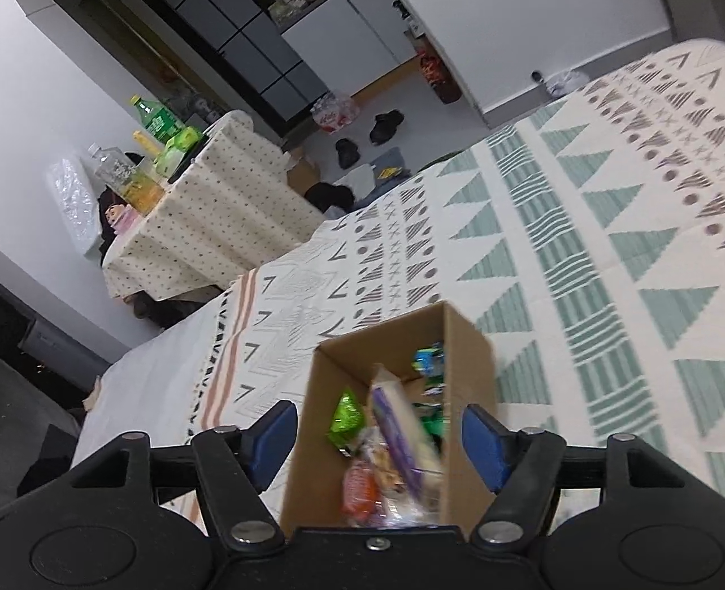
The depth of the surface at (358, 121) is 2395 millimeters.
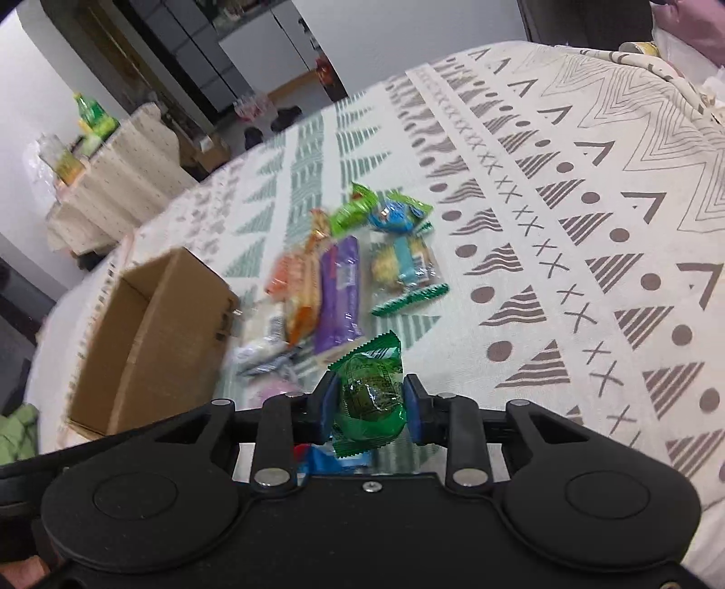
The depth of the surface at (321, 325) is 250 millimeters.
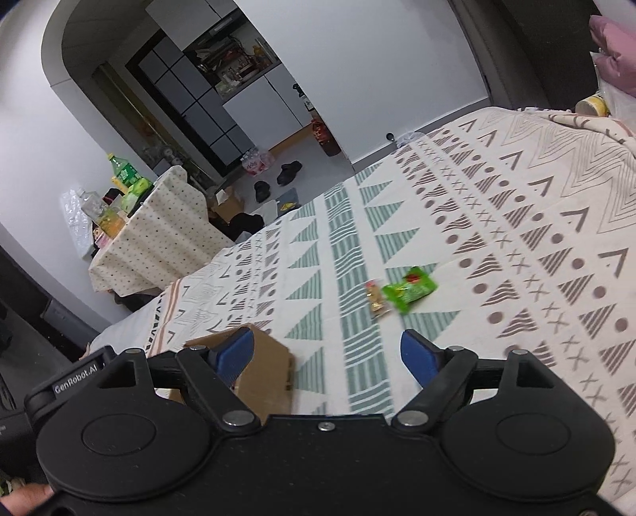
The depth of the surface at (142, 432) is 44 millimeters.
